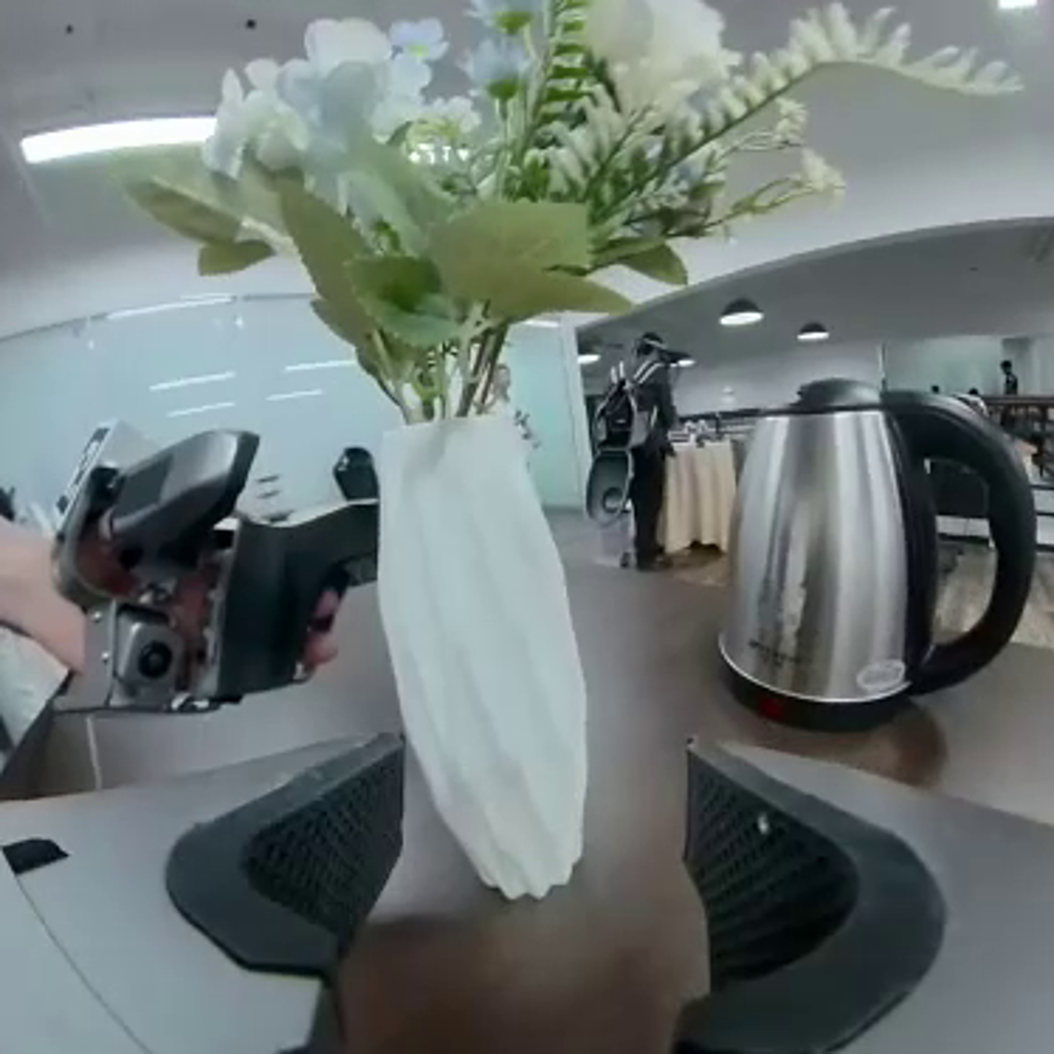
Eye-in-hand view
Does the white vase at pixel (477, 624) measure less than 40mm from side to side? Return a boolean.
False

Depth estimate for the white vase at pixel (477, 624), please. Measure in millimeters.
127mm

